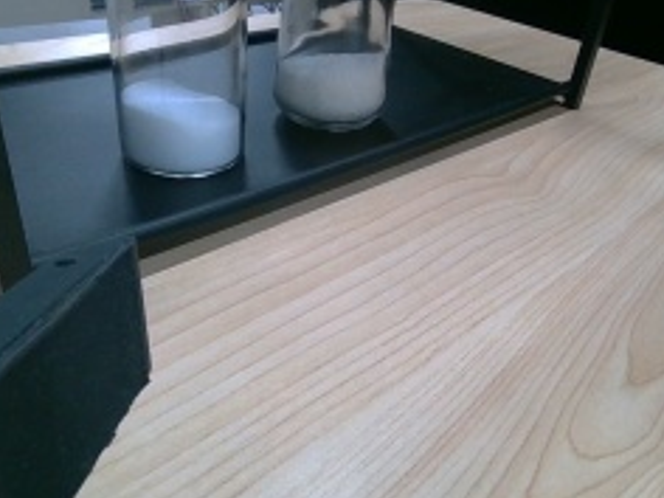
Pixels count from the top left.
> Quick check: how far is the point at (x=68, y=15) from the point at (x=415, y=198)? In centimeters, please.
155
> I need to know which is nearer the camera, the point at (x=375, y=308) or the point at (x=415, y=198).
point at (x=375, y=308)
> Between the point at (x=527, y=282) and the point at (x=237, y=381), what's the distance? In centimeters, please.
14
